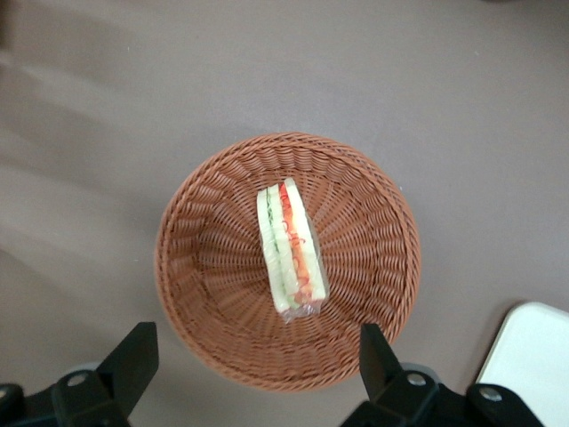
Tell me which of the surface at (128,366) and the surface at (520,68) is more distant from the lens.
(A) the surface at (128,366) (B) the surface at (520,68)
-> B
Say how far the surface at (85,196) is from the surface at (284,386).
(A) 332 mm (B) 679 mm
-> A
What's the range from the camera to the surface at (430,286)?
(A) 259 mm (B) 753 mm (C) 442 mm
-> C
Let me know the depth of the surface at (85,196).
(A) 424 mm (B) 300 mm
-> A
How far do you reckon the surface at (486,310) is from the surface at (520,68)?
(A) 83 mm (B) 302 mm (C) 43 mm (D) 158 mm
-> B
